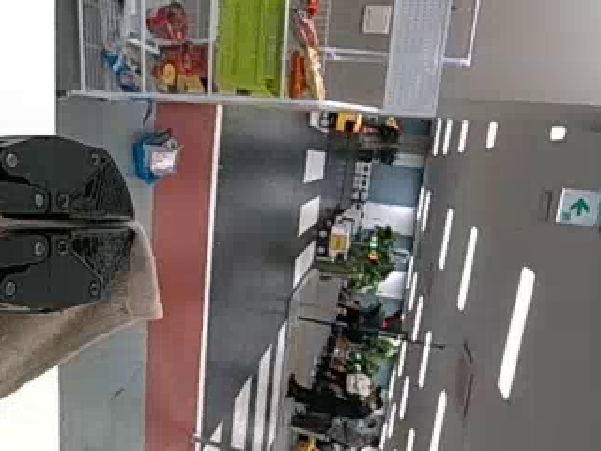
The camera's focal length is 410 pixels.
<question>What depth would a depth sensor at the camera report for the spot at (175, 202)? Tell me briefly.</question>
<answer>2.64 meters, roughly.</answer>
<question>Camera distance of the spot at (164, 151)? Tell me briefly.</question>
<answer>Its depth is about 2.16 meters.</answer>
<question>Which is further into the scene, the spot at (380, 243) or the spot at (545, 190)? Tell me briefly.</question>
<answer>It would be the spot at (380, 243).</answer>
<question>I'm trying to tell which is farther from the camera, the spot at (70, 382) or the spot at (162, 213). Tell me briefly.</question>
<answer>I think the spot at (162, 213).</answer>
<question>Say how far the spot at (162, 213) is from the spot at (164, 151). Tell me briefly.</question>
<answer>It comes to 0.49 meters.</answer>
<question>For this image, is the spot at (292, 297) less than 4 meters away from the camera? (yes/no)</question>
<answer>no</answer>
